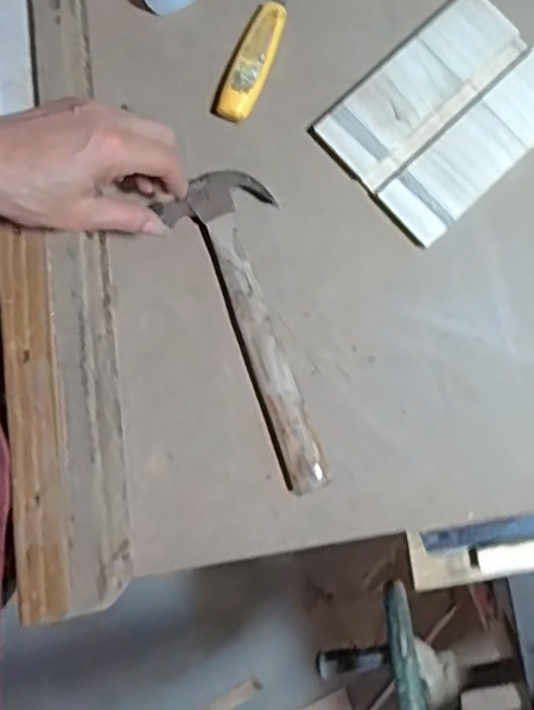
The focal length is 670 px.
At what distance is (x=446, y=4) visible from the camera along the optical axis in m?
0.527

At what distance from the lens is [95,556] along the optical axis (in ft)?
1.787

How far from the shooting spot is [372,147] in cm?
54.4

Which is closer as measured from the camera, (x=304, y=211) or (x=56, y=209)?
(x=56, y=209)

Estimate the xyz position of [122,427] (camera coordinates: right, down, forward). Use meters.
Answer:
(-0.111, 0.048, 0.589)

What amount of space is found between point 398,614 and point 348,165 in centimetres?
40.7

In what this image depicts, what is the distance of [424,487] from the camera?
22.63 inches

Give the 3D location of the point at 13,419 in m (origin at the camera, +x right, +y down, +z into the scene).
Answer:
(-0.178, 0.036, 0.538)

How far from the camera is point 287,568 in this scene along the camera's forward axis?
1518mm

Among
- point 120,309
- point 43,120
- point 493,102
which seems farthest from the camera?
point 120,309

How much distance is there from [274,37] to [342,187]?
14.6 cm

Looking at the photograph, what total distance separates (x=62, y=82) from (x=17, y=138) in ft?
0.478

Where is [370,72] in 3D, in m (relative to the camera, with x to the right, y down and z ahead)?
(0.089, -0.243, 0.540)

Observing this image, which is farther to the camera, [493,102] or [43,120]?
[493,102]

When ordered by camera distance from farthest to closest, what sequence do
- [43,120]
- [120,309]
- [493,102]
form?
[120,309], [493,102], [43,120]

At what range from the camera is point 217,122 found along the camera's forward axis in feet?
1.837

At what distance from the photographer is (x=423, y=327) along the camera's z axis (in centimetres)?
56.8

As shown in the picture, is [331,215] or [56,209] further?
[331,215]

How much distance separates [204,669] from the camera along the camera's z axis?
1.551 meters

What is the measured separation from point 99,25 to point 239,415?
0.367 m

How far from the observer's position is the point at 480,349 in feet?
1.846

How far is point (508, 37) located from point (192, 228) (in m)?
0.323

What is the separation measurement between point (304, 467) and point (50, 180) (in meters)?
0.288
